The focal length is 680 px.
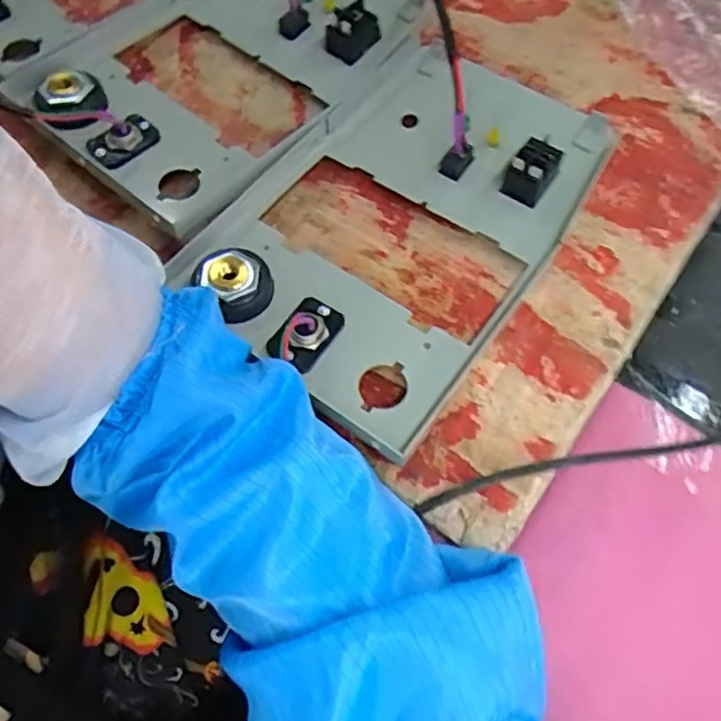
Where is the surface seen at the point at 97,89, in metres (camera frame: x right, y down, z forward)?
(-0.151, -0.156, 0.389)

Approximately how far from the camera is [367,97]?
405 millimetres

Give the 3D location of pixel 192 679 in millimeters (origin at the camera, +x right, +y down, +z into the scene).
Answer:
(-111, 211, 457)

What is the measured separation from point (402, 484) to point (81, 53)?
321mm

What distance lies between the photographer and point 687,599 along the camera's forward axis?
0.999 feet

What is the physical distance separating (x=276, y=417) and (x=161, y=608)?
0.805ft

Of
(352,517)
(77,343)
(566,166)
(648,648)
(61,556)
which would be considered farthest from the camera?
(61,556)

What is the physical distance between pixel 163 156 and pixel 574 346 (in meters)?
0.243

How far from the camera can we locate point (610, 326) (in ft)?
1.140

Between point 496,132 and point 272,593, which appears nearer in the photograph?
point 272,593

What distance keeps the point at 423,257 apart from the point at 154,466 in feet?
0.578

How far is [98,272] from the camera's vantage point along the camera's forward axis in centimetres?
25.3

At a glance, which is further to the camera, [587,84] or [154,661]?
[154,661]

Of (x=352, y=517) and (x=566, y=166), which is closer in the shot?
(x=352, y=517)

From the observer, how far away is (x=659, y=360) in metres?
0.353

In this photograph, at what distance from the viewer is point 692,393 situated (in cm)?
34.5

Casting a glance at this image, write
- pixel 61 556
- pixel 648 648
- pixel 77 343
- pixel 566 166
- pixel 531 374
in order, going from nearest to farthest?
pixel 77 343 → pixel 648 648 → pixel 531 374 → pixel 566 166 → pixel 61 556

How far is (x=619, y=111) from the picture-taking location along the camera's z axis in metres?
0.406

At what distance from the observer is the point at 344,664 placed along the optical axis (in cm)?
23.0

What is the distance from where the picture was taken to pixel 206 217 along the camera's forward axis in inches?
14.24

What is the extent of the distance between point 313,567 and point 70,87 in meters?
0.299

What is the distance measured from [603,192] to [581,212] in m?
0.019

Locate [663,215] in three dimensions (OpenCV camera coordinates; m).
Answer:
(0.167, -0.080, 0.374)
